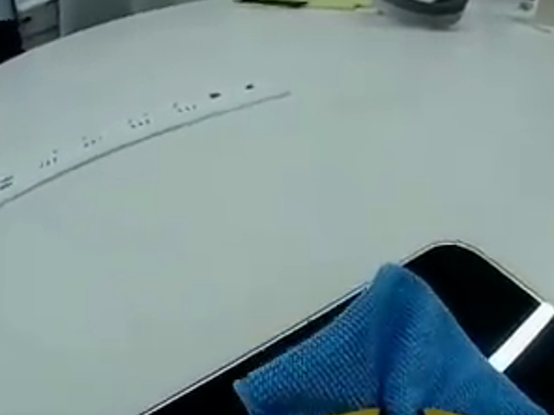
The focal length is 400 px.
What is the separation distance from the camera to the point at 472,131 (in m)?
0.29

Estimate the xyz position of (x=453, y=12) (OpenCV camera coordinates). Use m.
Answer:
(0.270, -0.335, 0.555)

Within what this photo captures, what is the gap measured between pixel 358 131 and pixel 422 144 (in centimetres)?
4.8

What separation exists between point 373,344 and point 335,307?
43mm

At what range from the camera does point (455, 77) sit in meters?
0.38

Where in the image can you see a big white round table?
(553, 174)

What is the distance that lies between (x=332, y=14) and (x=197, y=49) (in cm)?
27.8

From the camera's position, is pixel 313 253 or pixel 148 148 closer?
pixel 313 253

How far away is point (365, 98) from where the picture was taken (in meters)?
0.34

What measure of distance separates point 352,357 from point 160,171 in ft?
0.64

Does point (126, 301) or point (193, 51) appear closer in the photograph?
point (126, 301)

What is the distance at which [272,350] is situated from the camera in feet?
0.48

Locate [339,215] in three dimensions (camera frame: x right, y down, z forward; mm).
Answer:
(34, 5, 214)

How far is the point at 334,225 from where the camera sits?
208 mm

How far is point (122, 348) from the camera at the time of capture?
0.16m

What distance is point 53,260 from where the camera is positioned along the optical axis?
0.20 meters

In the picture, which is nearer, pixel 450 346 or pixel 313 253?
pixel 450 346

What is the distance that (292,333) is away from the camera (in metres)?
0.15

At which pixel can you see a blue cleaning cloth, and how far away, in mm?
(397,367), 113 mm
